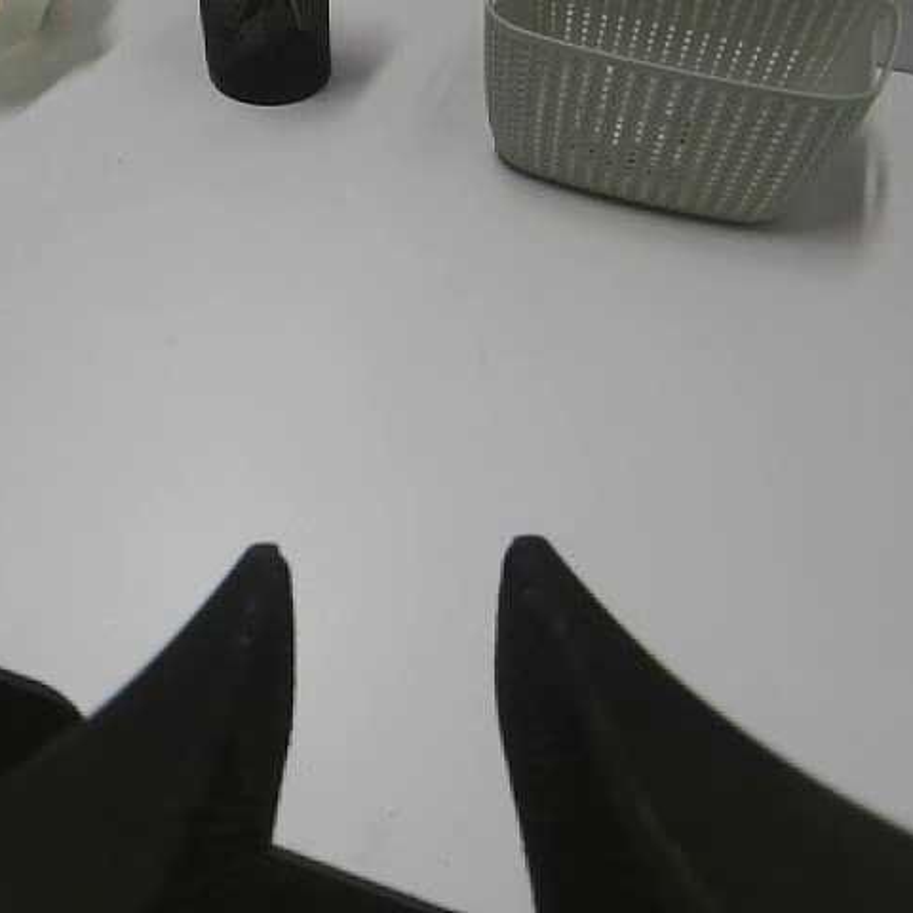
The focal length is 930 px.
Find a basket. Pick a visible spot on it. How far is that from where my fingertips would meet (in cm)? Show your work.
Where the fingertips would meet: pixel (401, 618), depth ≈ 12.1 cm
Basket: pixel (687, 105), depth ≈ 46.0 cm
Forward = object depth - fingertip depth = 46.0 - 12.1 = 33.9 cm
Right of the fingertips ≈ 13.7 cm
Down from the fingertips ≈ -18.0 cm
Total distance = √(forward² + right² + down²) = √(33.9² + 13.7² + (-18.0)²) = 40.8 cm
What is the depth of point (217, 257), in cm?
48.3
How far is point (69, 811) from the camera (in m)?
0.065
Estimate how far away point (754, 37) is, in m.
0.559
